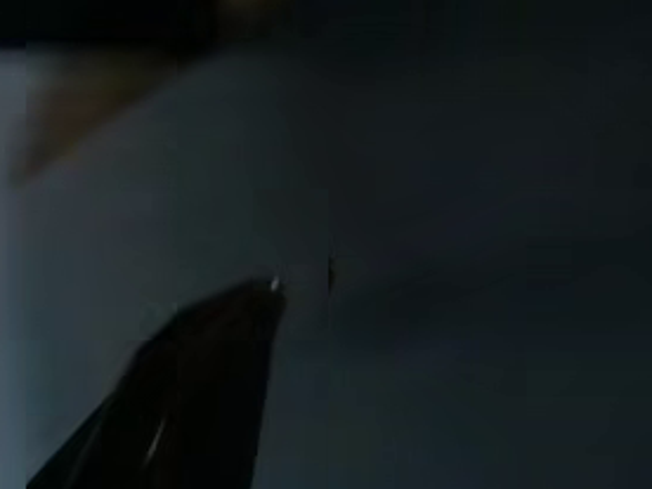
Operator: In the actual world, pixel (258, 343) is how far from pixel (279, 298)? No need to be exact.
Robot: 1 cm
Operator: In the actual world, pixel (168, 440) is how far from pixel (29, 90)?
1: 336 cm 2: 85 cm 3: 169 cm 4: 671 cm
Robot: 2
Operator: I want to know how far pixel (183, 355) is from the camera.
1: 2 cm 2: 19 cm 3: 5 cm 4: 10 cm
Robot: 4
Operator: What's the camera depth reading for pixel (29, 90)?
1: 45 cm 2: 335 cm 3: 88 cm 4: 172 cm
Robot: 3
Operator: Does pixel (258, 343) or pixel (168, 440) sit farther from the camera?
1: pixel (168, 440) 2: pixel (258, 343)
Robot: 2
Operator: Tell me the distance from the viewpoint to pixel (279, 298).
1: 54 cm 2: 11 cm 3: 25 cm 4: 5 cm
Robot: 2
